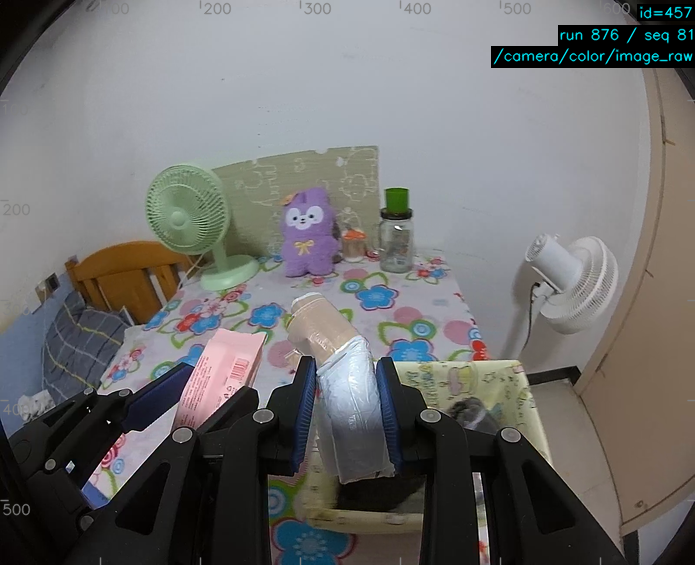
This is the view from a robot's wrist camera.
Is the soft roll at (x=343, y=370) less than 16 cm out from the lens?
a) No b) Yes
b)
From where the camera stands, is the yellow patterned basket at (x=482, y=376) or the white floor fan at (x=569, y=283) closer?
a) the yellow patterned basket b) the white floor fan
a)
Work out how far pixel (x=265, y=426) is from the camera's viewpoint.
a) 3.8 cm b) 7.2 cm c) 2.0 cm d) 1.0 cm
b)
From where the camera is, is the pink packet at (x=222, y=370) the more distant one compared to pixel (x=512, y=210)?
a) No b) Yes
a)
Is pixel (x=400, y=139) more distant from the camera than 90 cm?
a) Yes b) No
b)
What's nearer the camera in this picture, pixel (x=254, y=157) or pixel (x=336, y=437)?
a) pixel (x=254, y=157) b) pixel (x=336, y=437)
b)
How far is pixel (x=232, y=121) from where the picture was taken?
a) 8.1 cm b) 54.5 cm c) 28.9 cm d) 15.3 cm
b)
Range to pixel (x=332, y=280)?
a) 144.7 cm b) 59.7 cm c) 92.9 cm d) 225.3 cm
b)
